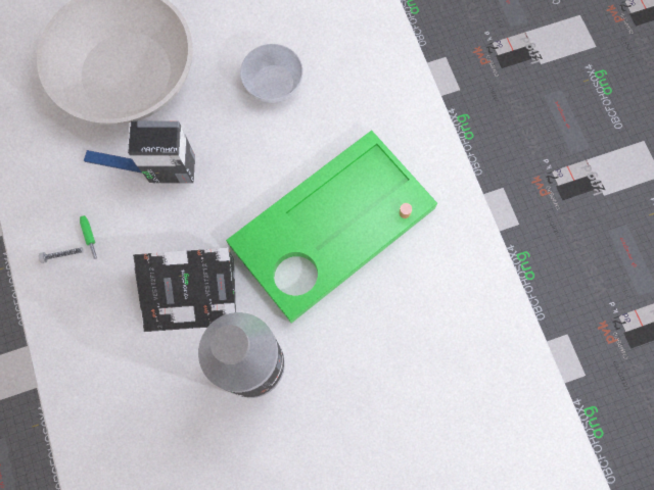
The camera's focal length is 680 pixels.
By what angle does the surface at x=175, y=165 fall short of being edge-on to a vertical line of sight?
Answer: 0 degrees
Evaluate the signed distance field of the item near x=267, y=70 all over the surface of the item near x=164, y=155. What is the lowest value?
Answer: 3.4 in
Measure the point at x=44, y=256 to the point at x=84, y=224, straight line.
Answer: 2.1 in
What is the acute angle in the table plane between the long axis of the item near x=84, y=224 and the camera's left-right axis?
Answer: 69 degrees
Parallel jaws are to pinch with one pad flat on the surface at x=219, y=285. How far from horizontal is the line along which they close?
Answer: 58 degrees
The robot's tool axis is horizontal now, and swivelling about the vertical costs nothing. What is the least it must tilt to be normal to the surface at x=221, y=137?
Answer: 90 degrees
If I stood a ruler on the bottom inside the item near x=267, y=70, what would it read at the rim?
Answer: 1.0 in
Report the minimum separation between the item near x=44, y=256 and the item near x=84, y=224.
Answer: 0.2 in
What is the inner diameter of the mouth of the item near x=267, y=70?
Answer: 2.6 in
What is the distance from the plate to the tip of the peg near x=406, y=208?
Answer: 0.5 in
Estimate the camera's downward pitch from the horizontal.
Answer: 75 degrees
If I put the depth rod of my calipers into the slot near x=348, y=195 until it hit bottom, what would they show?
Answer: 0.2 in
